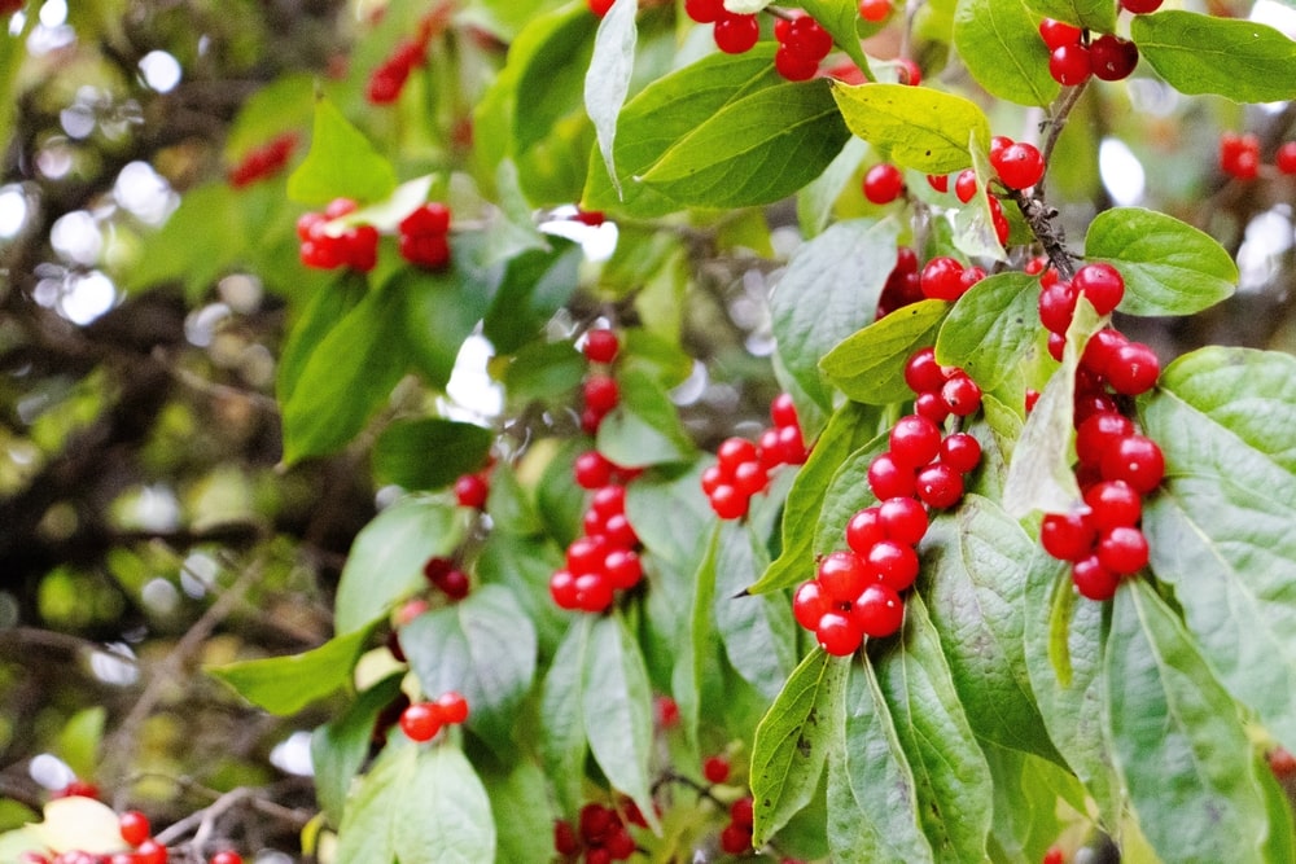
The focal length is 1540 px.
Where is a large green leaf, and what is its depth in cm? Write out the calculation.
Location: (984, 619)
Endpoints: (963, 500), (1010, 746)
Size in pixels = sqrt((1010 - 963)**2 + (746 - 500)**2) = 250 px
True size ~ 4.0 cm
Distance from the camera = focal length * true size / size in pixels = 1540 * 4.0 / 250 = 24.6 cm
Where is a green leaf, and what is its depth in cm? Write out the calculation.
Location: (1078, 682)
Endpoints: (1042, 549), (1110, 829)
Size in pixels = sqrt((1110 - 1042)**2 + (829 - 549)**2) = 288 px
True size ~ 4.2 cm
Distance from the camera = focal length * true size / size in pixels = 1540 * 4.2 / 288 = 22.5 cm
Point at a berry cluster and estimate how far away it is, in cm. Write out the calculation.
Location: (1102, 441)
Endpoints: (1097, 264), (1107, 599)
Size in pixels = sqrt((1107 - 1097)**2 + (599 - 264)**2) = 335 px
True size ~ 4.9 cm
Distance from the camera = focal length * true size / size in pixels = 1540 * 4.9 / 335 = 22.5 cm
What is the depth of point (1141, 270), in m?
0.253
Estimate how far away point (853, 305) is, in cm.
30.5
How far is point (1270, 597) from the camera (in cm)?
21.1
